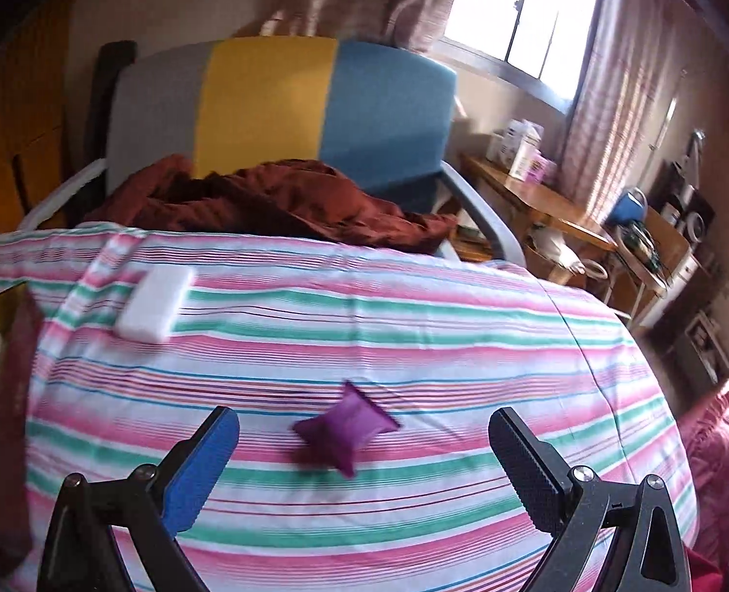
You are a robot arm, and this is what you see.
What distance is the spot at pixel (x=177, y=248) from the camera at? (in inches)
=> around 13.0 inches
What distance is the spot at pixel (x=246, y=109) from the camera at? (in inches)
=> around 27.2 inches
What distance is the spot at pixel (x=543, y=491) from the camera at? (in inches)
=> around 2.4 inches
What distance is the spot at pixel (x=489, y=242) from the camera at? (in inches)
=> around 23.7 inches
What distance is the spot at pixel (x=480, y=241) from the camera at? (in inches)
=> around 54.8 inches
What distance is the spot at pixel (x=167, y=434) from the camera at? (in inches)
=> around 6.8 inches
